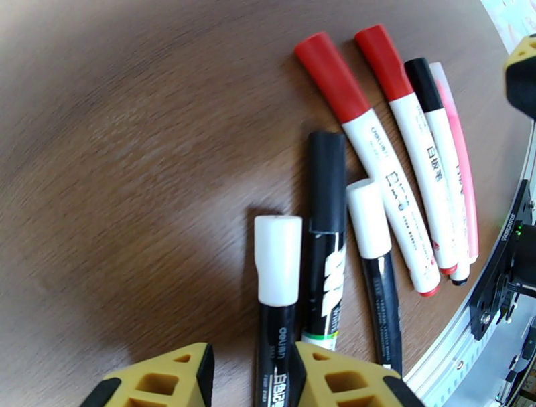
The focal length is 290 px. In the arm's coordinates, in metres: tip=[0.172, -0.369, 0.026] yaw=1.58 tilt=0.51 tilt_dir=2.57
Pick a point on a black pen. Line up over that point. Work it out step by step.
Black pen: pixel (365, 204)
Spot straight below the gripper: (247, 330)
Gap right in the image ≈ 0.045 m
Gap up in the image ≈ 0.051 m
Image right, in the arm's axes = (cos(yaw), sin(yaw)) = (cos(1.58), sin(1.58)) = (-0.009, 1.000)
Image up, in the arm's axes = (-sin(yaw), cos(yaw)) = (-1.000, -0.009)
Move = gap right × image right + gap up × image up = 0.045 × (-0.009, 1.000) + 0.051 × (-1.000, -0.009) = (-0.051, 0.045) m
New position = tip + move = (0.172, -0.369) + (-0.051, 0.045) = (0.121, -0.324) m
Distance to move = √((-0.051)² + 0.045²) = 0.068 m
Already lined up (within 0.02 m)? 0.068 ≥ 0.02, so no
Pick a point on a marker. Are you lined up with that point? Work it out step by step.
Marker: pixel (376, 45)
Spot straight below the gripper: (247, 330)
Gap right in the image ≈ 0.058 m
Gap up in the image ≈ 0.125 m
Image right, in the arm's axes = (cos(yaw), sin(yaw)) = (cos(1.58), sin(1.58)) = (-0.009, 1.000)
Image up, in the arm's axes = (-sin(yaw), cos(yaw)) = (-1.000, -0.009)
Move = gap right × image right + gap up × image up = 0.058 × (-0.009, 1.000) + 0.125 × (-1.000, -0.009) = (-0.126, 0.057) m
New position = tip + move = (0.172, -0.369) + (-0.126, 0.057) = (0.046, -0.312) m
Distance to move = √((-0.126)² + 0.057²) = 0.138 m
Lined up (within 0.02 m)? 0.138 ≥ 0.02, so no
